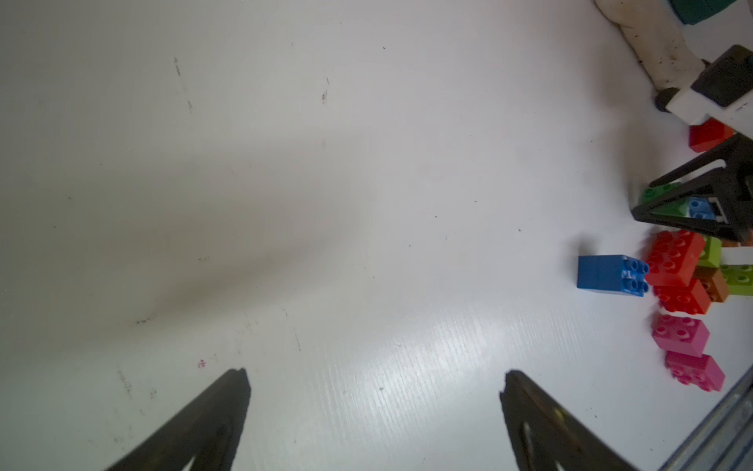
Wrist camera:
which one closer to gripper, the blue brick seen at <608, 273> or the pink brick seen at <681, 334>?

the blue brick

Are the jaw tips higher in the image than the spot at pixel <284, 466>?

yes

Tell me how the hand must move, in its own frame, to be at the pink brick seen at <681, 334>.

32.3 cm to the right, 12.5 cm down, 13.9 cm forward

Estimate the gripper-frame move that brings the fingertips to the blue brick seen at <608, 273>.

21.8 cm to the right, 5.3 cm down, 14.0 cm forward

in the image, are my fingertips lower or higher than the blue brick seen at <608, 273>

lower

